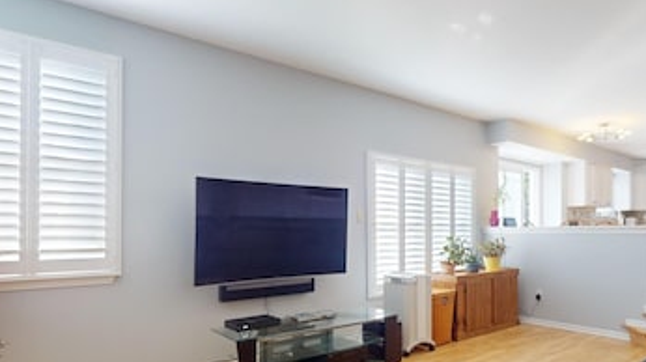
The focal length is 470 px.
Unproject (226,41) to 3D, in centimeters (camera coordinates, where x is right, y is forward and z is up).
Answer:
(-69, 385, 104)

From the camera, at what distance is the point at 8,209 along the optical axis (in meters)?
3.07

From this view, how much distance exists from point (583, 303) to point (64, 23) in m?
5.31

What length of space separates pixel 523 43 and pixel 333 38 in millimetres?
1449

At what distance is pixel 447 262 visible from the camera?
4.98 m

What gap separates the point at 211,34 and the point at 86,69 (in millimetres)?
868

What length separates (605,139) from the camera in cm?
615

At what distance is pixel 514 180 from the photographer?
23.6ft

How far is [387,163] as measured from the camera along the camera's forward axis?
495 centimetres

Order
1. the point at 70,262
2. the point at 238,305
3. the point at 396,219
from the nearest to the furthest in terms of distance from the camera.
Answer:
1. the point at 70,262
2. the point at 238,305
3. the point at 396,219

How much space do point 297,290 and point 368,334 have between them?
2.35 ft

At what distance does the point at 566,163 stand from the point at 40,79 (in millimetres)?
6965

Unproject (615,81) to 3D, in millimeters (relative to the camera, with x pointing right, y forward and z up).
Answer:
(2772, 4209, 940)

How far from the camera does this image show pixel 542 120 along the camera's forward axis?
5.82 metres

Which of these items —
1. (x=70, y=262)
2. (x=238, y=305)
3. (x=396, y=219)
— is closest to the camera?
(x=70, y=262)

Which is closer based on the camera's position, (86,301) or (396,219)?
(86,301)

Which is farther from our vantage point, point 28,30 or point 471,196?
point 471,196

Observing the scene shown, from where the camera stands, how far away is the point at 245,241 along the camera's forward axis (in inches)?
144

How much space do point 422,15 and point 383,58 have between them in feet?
2.68

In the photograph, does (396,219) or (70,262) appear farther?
(396,219)

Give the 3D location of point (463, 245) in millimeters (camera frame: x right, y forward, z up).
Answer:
(1666, 5266, -758)

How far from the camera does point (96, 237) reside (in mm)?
3317

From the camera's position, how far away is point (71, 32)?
340 cm
